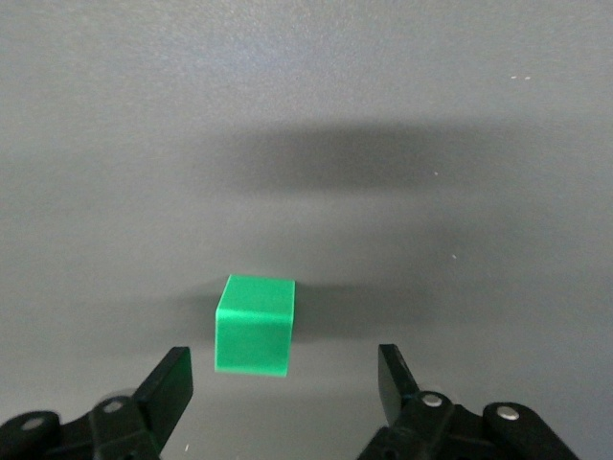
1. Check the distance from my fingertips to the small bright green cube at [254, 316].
3 cm
